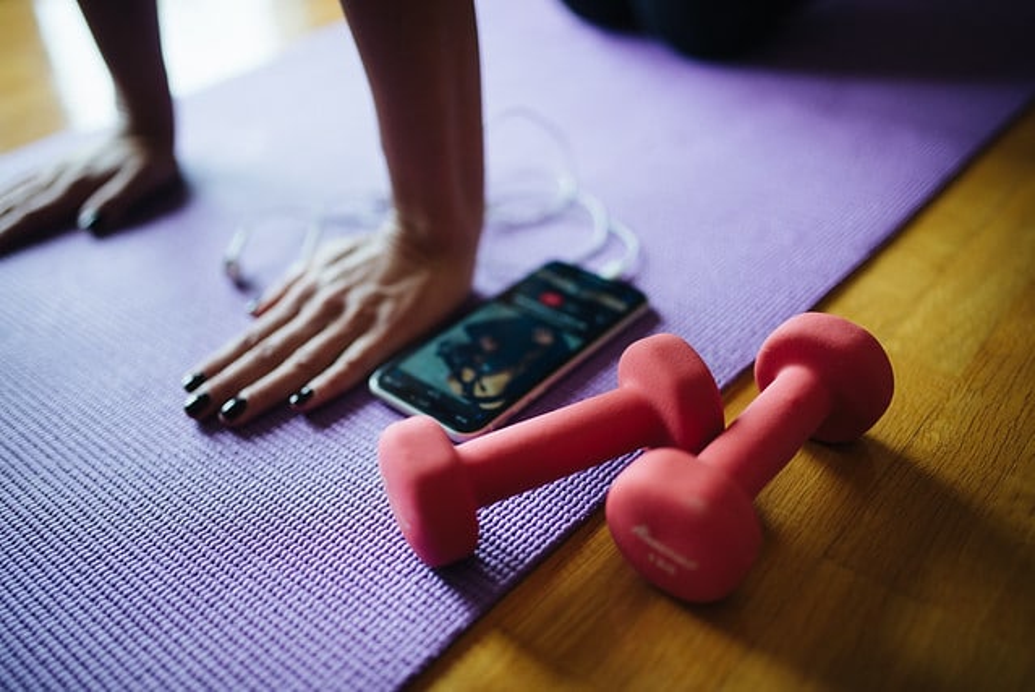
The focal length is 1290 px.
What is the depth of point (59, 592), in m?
0.563
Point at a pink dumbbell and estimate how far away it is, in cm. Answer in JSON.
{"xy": [543, 444], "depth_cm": 54.6}
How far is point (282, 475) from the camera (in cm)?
61.3
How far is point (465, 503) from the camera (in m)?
0.528
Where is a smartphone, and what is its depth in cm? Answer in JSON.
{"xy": [509, 349], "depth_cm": 66.6}
